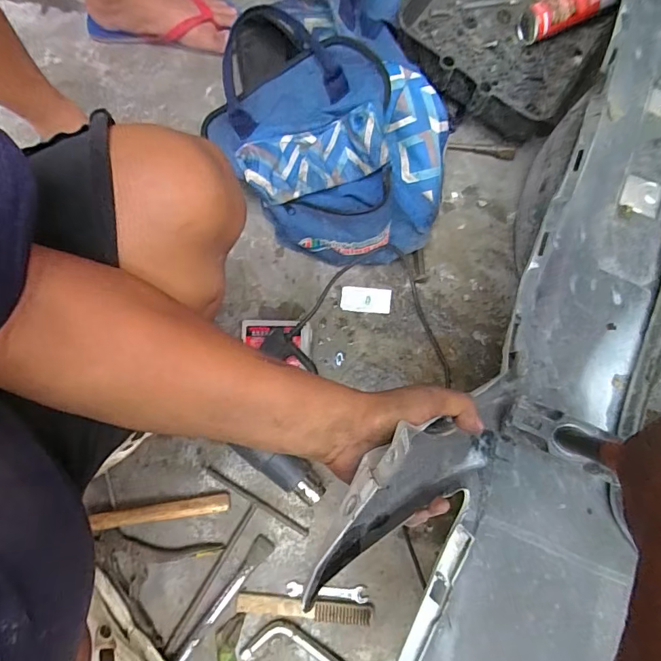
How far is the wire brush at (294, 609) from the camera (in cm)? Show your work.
Opposite edges: (235, 604), (373, 615)
Real size across the line of sight ≈ 19.9 cm
Apparent size = √((373 - 235)² + (615 - 604)²) = 138 px
Focal length ≈ 440 px
Depth = focal length × real size / apparent size = 440 × 19.9 / 138 = 63.4 cm
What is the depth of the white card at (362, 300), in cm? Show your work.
Opposite edges: (340, 298), (391, 302)
Real size across the line of sight ≈ 8.4 cm
Apparent size = √((391 - 340)² + (302 - 298)²) = 51 px
Depth = focal length × real size / apparent size = 440 × 8.4 / 51 = 72.5 cm
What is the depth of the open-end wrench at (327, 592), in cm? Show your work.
Opposite edges: (285, 589), (368, 595)
Real size across the line of sight ≈ 12.3 cm
Apparent size = √((368 - 285)² + (595 - 589)²) = 83 px
Depth = focal length × real size / apparent size = 440 × 12.3 / 83 = 65.2 cm
